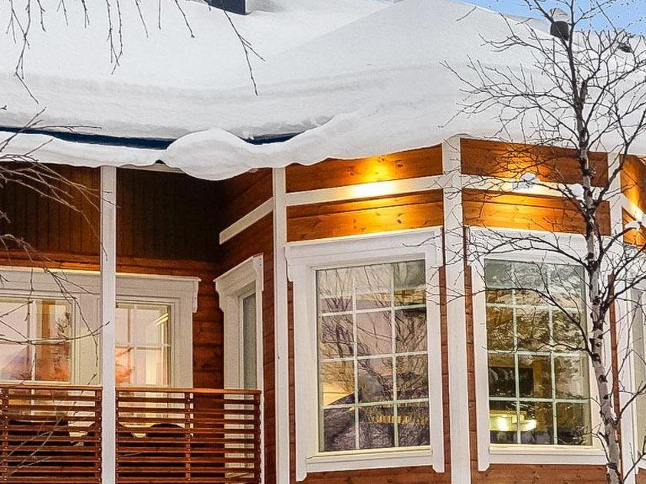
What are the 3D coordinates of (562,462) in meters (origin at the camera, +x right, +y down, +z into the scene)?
(1.83, 1.69, 11.15)

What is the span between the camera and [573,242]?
38.0 feet

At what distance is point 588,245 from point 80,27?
7.73 m

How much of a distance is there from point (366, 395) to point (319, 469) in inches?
26.9

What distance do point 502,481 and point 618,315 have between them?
1.58m

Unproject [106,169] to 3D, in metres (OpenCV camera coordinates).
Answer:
(-1.65, -0.55, 11.59)

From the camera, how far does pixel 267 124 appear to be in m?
11.4

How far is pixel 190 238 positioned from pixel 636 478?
4.61 m

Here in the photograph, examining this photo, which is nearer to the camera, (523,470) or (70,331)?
(523,470)

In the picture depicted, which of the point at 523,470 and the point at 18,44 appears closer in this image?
the point at 523,470

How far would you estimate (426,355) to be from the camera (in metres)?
11.3

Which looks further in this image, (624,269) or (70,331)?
(70,331)

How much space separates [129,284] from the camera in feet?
43.9

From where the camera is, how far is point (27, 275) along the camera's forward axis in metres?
12.7

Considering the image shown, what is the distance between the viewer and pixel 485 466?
36.1ft

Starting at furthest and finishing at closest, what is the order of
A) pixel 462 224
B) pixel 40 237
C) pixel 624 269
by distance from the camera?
1. pixel 40 237
2. pixel 462 224
3. pixel 624 269

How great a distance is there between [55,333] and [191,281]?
50.4 inches

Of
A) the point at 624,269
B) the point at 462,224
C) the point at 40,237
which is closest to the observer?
the point at 624,269

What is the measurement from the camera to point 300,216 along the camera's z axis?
1198 cm

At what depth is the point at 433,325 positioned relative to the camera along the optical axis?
37.1 feet

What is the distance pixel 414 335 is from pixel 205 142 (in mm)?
2190

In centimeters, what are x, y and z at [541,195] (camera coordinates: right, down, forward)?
(172, -37, 1155)

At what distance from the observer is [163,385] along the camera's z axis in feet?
44.4
